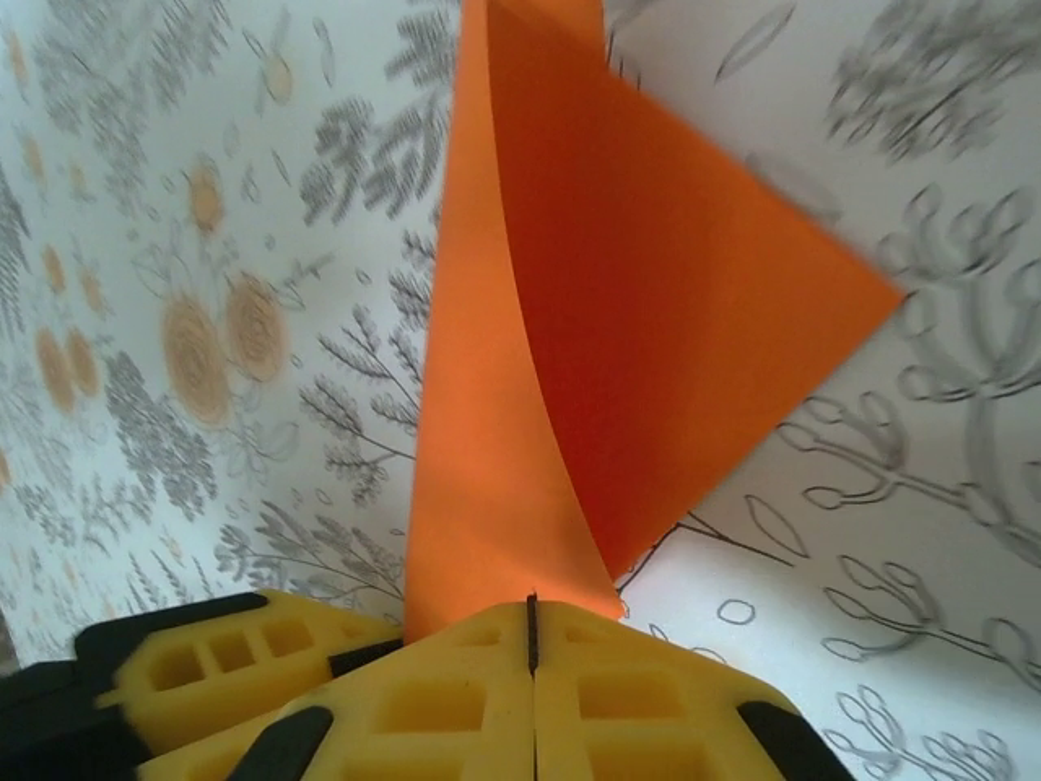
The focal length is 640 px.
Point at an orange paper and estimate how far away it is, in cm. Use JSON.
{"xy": [638, 308], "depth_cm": 9.4}
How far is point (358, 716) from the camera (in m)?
0.061
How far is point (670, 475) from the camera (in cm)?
9.9
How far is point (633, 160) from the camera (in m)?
0.090
